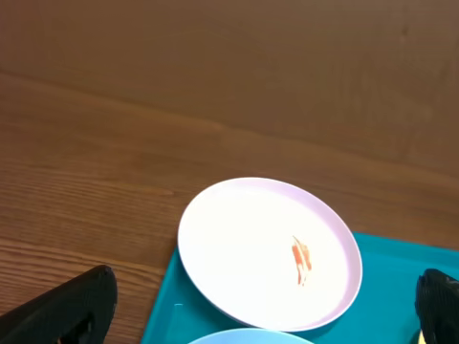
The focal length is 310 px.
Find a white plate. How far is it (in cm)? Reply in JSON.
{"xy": [248, 218], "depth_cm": 35.0}
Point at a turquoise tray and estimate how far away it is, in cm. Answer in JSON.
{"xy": [379, 320], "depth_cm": 29.1}
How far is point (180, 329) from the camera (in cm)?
23.9
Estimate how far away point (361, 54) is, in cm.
54.6
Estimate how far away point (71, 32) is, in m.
0.53
